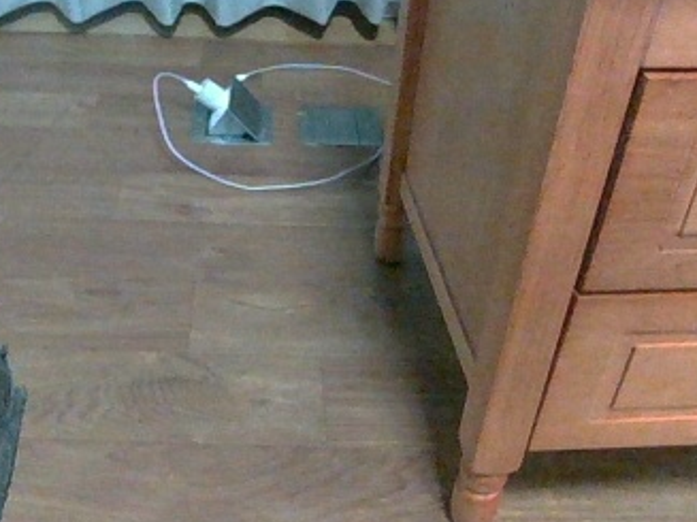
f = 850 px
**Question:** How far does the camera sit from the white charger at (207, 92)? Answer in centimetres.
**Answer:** 122.9 centimetres

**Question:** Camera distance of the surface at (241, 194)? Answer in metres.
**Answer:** 1.090 metres

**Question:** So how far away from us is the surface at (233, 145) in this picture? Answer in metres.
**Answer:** 1.186 metres

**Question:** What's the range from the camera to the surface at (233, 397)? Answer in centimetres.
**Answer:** 82.0 centimetres

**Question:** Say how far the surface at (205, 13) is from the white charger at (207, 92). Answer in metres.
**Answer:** 0.349 metres

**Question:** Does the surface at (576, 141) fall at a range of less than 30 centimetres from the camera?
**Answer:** no

